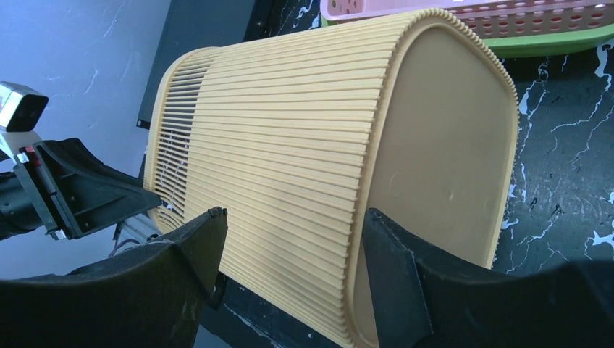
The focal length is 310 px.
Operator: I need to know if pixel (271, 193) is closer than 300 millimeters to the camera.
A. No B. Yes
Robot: B
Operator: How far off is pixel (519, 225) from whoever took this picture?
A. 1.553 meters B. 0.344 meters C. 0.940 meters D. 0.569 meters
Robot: B
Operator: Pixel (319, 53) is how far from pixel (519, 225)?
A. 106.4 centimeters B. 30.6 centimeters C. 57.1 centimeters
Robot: B
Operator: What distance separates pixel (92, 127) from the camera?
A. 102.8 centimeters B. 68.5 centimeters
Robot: B
